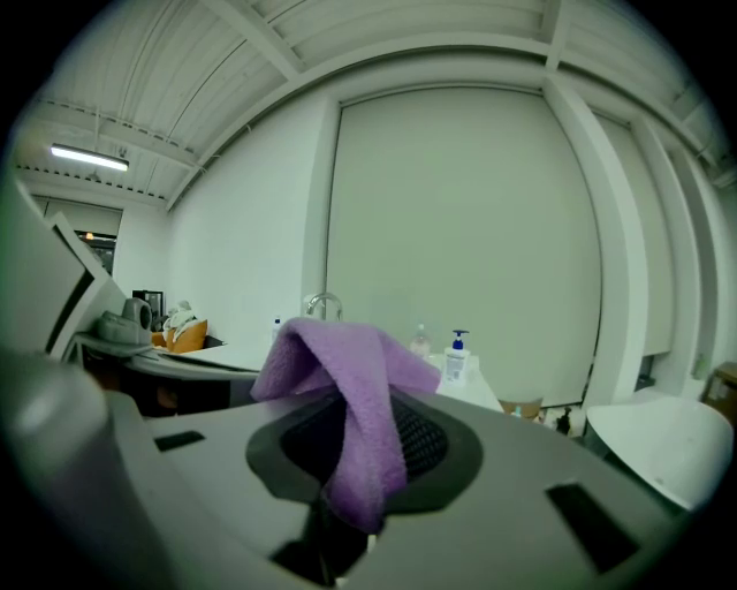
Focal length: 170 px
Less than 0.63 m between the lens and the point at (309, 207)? Nope.
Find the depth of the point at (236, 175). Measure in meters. 1.088 m.
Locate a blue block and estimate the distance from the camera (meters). Blue block not found.
